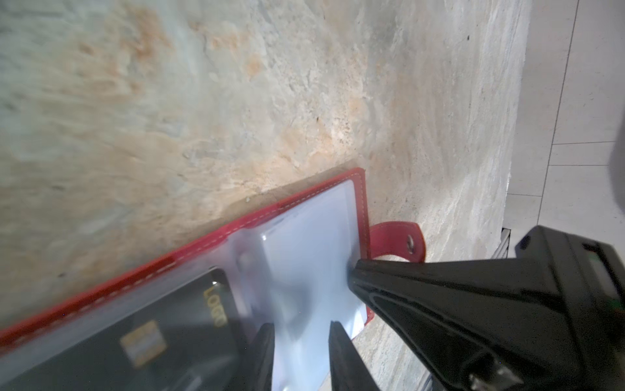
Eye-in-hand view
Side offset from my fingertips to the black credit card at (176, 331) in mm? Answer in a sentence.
The left/right gap between the gripper fingers and the black credit card at (176, 331) measures 40 mm to the left.
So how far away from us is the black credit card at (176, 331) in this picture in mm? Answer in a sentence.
Along the camera's viewing axis, the black credit card at (176, 331) is 71 mm out.
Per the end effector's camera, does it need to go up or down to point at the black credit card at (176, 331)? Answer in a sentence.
The gripper, to aim squarely at the black credit card at (176, 331), must move in the image up.
